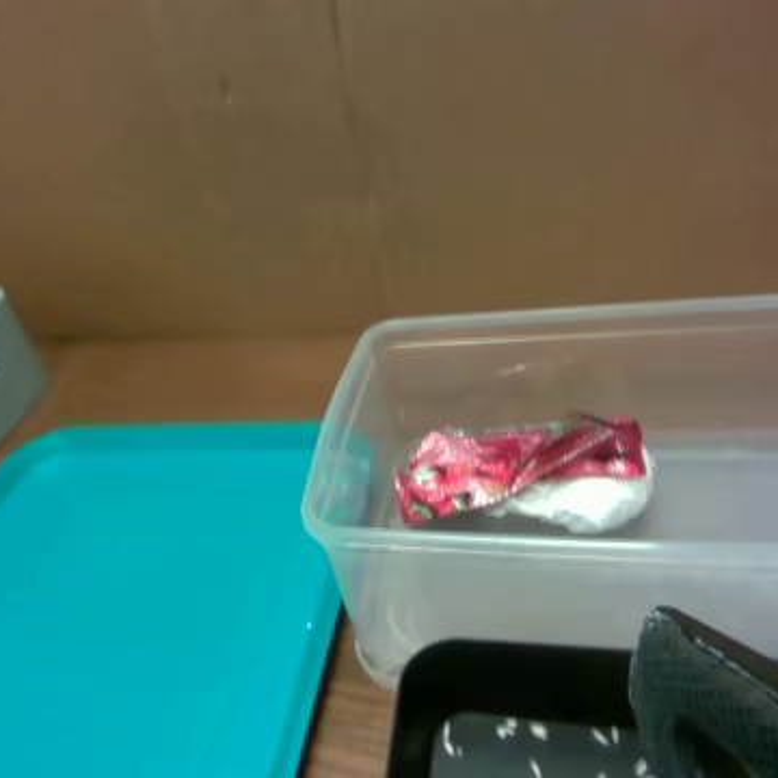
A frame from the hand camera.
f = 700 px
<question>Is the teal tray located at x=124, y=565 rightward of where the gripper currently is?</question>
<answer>No</answer>
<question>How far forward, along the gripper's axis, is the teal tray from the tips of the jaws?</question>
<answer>28.9 cm</answer>
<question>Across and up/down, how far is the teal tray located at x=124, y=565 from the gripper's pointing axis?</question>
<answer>Left by 11.1 cm / down by 22.0 cm</answer>
